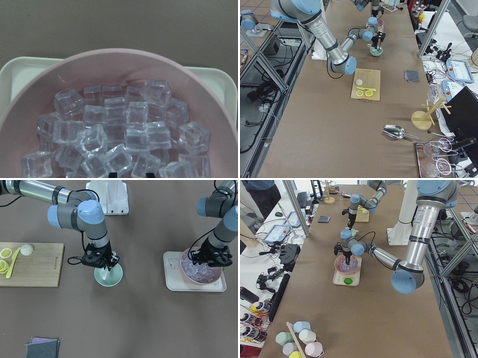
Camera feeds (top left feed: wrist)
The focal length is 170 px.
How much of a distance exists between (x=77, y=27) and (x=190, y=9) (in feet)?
0.514

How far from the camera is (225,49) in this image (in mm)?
235

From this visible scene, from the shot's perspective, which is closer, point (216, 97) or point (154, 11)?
point (216, 97)

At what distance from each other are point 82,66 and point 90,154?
8.3cm

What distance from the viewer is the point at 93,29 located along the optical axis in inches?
9.25

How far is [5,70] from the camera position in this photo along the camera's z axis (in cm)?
22.3

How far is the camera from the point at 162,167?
0.170m

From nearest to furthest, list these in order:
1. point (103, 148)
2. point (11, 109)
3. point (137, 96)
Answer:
1. point (11, 109)
2. point (103, 148)
3. point (137, 96)

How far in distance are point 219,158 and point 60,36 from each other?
23.0cm

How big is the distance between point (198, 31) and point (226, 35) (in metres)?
0.039

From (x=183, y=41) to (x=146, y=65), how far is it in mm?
114

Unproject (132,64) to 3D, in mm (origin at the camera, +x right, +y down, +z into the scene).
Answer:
(12, -23, 155)

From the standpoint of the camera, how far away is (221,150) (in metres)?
0.153

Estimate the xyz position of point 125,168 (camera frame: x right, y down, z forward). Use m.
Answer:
(0.006, 0.075, 0.164)

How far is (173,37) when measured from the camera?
0.235m

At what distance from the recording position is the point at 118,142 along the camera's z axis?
175 millimetres

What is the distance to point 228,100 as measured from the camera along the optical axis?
23.0 cm

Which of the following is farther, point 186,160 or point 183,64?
point 183,64

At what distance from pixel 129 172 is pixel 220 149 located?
85mm

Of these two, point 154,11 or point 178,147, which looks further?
point 154,11

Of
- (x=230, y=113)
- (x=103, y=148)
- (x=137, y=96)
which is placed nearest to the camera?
(x=103, y=148)

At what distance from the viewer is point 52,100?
0.173 metres

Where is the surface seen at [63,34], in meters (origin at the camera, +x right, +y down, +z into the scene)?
(-0.076, -0.076, 0.235)
